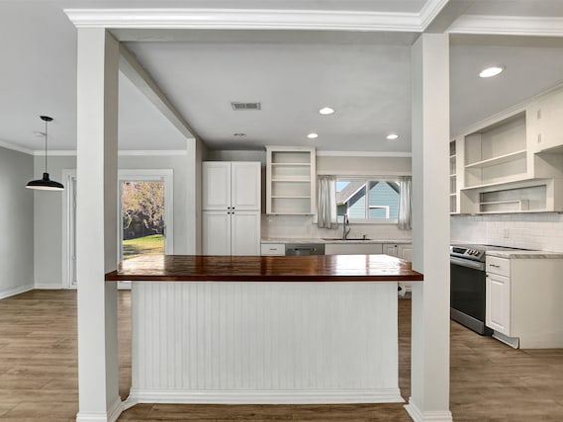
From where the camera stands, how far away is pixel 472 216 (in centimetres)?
496

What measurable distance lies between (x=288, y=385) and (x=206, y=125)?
123 inches

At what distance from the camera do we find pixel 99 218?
1987mm

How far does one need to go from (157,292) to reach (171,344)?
1.25ft

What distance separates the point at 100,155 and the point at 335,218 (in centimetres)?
449

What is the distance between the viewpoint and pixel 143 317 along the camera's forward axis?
2.36m

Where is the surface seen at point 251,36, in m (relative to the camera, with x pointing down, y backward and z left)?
(-1.09, -2.10, 0.19)

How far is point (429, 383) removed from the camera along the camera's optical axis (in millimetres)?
2098

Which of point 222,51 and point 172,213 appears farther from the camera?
point 172,213

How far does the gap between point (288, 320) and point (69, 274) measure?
17.0 feet

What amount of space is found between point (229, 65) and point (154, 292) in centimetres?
178

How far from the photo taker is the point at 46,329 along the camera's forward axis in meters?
3.81

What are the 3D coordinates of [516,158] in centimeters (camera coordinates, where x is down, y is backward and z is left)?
(-59, -393, -266)

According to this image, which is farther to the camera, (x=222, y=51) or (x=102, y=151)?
(x=222, y=51)

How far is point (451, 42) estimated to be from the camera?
7.20 feet

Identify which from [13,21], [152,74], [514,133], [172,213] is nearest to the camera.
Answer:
[13,21]

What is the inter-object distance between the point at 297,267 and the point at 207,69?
1.70 metres

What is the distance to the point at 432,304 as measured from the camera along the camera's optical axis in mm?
2105

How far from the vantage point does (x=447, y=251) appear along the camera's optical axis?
213 centimetres

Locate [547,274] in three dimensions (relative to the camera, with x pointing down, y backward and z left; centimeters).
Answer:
(63, -343, -262)

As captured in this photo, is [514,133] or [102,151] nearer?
[102,151]

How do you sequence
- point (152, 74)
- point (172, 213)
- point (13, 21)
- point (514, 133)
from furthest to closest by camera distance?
point (172, 213) → point (514, 133) → point (152, 74) → point (13, 21)

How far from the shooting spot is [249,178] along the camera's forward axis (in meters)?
5.18
